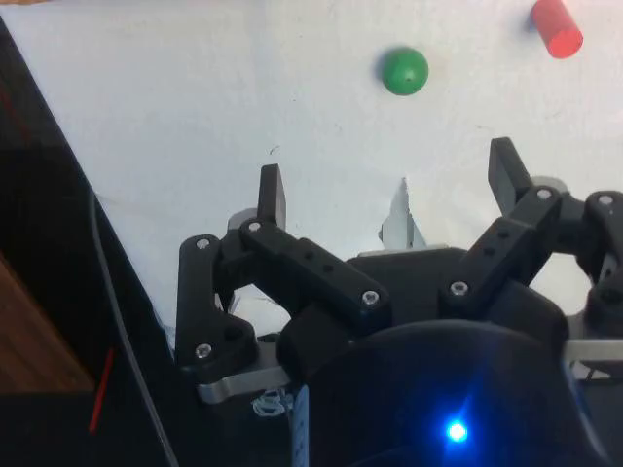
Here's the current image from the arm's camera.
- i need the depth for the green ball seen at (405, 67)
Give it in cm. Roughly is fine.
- 55 cm
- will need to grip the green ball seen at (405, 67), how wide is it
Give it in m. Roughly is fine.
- 0.04 m
